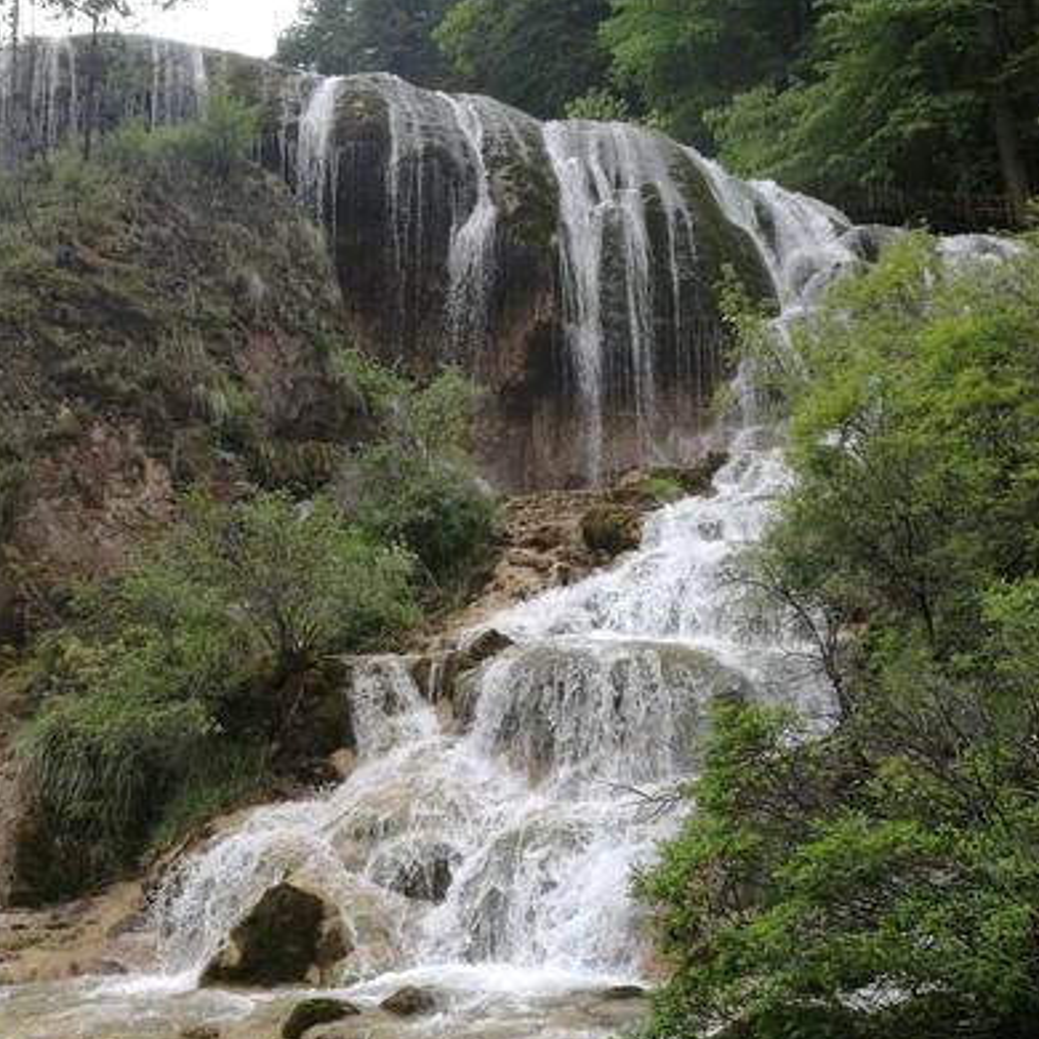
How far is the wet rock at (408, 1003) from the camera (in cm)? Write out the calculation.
Edges: (379, 1006), (436, 996)
Physical span ~ 35.1 cm
Span in the image = sqrt((436 - 379)**2 + (1006 - 996)**2) = 58 px
Focal length ~ 1350 px
Distance = focal length * physical span / span in the image = 1350 * 35.1 / 58 = 817.0 cm
